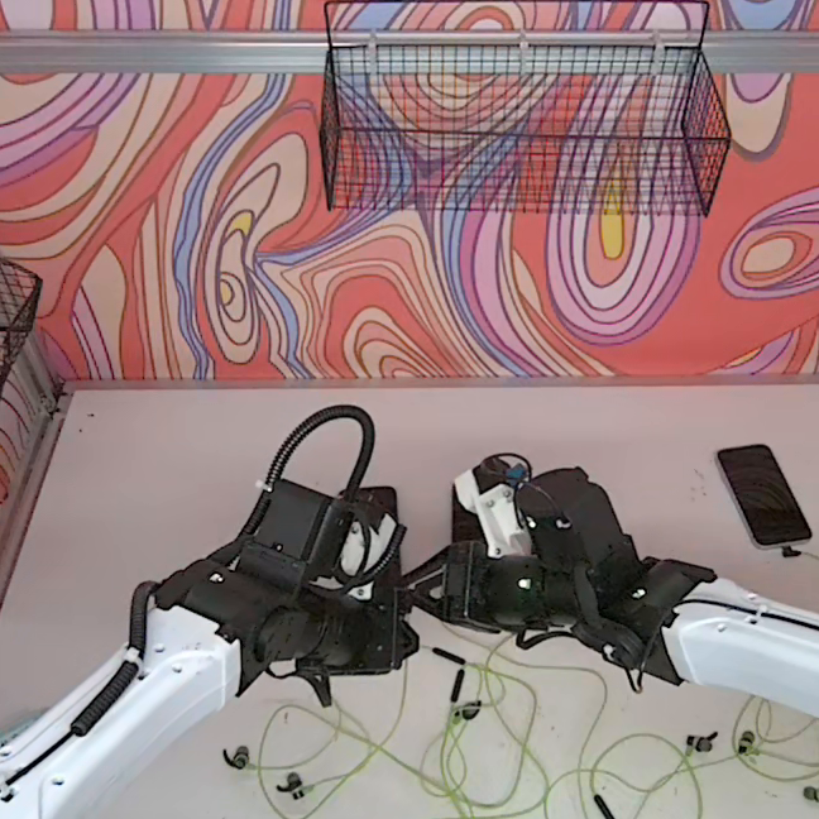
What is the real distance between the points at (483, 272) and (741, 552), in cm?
45.4
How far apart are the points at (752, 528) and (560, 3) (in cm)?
60.1
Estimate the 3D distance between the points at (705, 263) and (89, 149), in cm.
72.5
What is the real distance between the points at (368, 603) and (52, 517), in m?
0.56
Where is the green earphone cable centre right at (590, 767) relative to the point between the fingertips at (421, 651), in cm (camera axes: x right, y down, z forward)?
16.2, 12.7, 7.3
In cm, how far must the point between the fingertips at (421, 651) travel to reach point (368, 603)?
10.2
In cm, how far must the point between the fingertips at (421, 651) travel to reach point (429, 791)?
15.5
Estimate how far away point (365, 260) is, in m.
1.13
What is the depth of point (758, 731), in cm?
92.0
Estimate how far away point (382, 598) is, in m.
0.74
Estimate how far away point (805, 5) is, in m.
0.91
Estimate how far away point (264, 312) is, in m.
1.19
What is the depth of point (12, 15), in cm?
89.7
